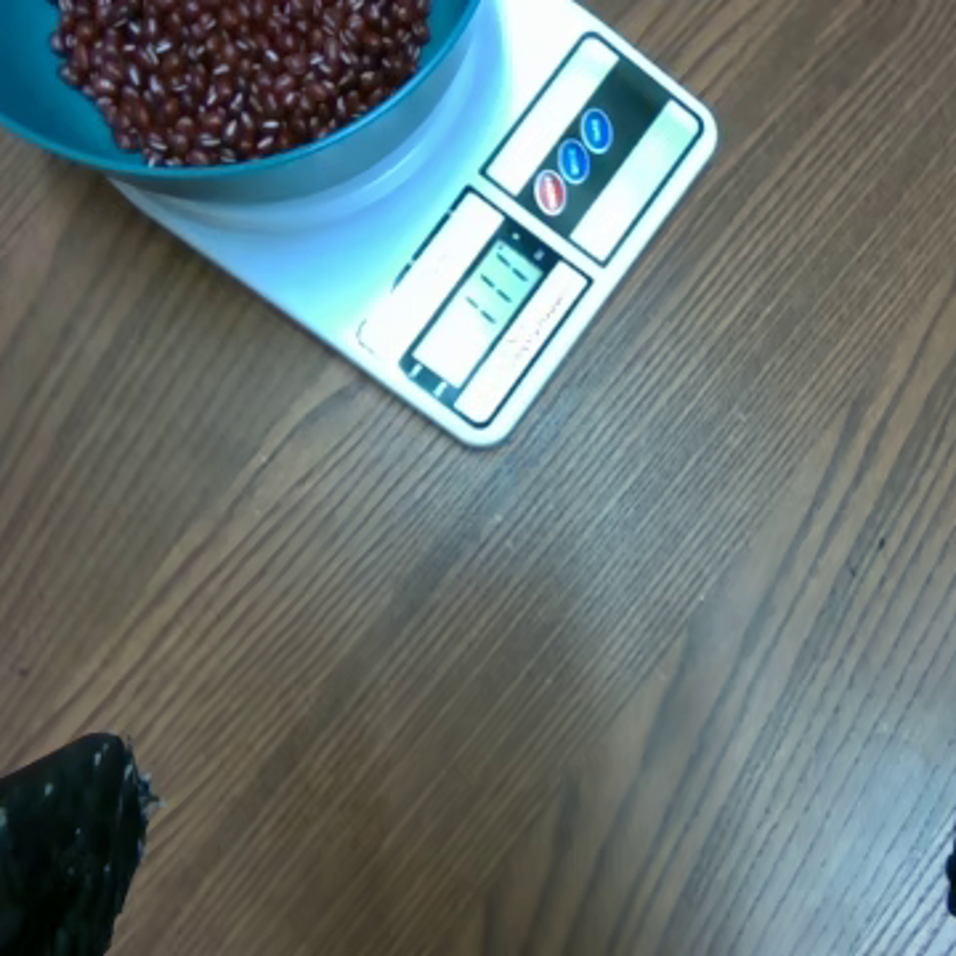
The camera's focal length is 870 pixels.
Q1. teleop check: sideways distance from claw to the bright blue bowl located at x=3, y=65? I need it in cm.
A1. left 16.1 cm

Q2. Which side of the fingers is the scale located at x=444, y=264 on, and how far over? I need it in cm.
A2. left 4.2 cm

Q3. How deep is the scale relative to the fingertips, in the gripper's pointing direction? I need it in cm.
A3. around 23.2 cm

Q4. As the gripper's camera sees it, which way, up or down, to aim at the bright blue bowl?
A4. up

